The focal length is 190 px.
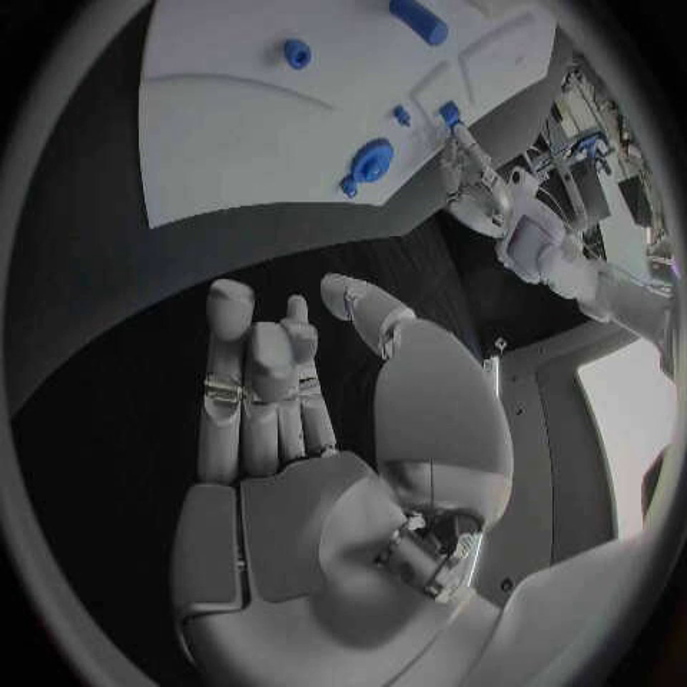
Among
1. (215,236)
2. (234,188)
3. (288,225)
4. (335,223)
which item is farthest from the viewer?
(335,223)

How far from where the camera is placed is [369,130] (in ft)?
0.514

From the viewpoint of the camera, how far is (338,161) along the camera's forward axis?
18.5 cm

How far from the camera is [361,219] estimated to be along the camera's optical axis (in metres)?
0.407

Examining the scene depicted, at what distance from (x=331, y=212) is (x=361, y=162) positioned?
12.8 centimetres

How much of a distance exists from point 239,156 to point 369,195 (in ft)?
0.814

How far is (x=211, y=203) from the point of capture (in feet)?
0.453

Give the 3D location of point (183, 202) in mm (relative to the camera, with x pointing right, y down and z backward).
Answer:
(-130, -95, -114)

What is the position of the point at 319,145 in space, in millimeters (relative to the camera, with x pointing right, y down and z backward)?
(-18, -156, -150)

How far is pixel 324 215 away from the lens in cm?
30.6

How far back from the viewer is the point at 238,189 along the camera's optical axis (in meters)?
0.146

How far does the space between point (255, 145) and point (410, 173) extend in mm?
288

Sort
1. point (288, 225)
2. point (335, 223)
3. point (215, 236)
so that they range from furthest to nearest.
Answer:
1. point (335, 223)
2. point (288, 225)
3. point (215, 236)

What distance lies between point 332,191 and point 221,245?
0.163 metres

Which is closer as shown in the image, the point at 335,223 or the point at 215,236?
the point at 215,236

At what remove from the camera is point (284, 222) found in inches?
10.22

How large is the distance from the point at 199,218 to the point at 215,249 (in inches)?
2.53

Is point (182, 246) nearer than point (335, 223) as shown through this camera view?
Yes

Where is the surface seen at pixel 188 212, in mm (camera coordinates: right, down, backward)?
(-136, -95, -127)

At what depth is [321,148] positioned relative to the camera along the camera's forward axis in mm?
154

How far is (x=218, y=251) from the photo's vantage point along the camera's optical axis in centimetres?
21.7

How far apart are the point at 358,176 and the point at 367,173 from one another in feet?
0.038
